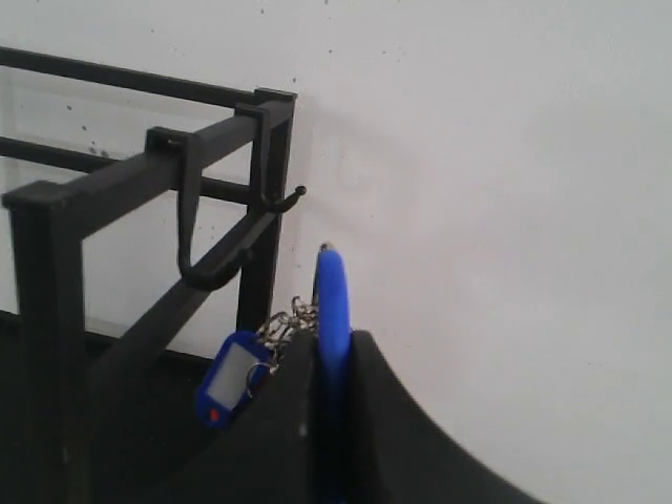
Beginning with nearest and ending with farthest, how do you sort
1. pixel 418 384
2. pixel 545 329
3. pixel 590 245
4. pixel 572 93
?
pixel 572 93, pixel 590 245, pixel 545 329, pixel 418 384

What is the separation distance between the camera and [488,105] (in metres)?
0.306

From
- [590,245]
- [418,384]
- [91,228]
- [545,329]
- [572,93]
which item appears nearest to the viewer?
[91,228]

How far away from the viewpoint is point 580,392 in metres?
0.355

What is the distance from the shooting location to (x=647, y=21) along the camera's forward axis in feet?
0.903

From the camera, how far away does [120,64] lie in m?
0.343

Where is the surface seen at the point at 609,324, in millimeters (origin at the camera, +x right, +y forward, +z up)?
(176, 335, -60)

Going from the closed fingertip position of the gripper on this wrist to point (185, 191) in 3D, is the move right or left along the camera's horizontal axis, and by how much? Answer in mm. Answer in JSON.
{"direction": "left", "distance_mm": 48}

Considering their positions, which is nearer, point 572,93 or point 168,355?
point 572,93

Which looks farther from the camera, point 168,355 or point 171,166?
point 168,355

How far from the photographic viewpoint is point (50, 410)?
125 mm

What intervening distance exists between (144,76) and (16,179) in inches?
5.61

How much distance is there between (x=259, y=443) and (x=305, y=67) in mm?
280

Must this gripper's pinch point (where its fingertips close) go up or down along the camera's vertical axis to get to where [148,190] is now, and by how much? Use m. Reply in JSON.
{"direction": "up", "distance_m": 0.043}

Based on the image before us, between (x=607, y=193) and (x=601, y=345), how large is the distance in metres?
0.103

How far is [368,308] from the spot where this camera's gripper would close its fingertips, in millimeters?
250

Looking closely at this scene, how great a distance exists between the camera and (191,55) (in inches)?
13.03

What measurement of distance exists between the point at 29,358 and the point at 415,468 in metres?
0.095

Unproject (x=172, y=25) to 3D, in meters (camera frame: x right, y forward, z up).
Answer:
(-0.101, 0.327, 0.129)

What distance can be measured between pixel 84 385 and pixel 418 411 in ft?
0.298

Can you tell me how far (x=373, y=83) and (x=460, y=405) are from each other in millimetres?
236

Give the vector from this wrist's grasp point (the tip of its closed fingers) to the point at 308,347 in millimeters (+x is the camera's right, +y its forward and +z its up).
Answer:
(-5, -15, 8)

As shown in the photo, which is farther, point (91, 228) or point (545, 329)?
point (545, 329)

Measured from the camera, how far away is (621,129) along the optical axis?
0.295 meters

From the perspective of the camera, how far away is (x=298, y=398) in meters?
0.086

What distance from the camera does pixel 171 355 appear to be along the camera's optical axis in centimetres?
38.9

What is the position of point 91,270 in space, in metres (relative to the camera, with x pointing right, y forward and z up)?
(-0.185, 0.398, -0.030)
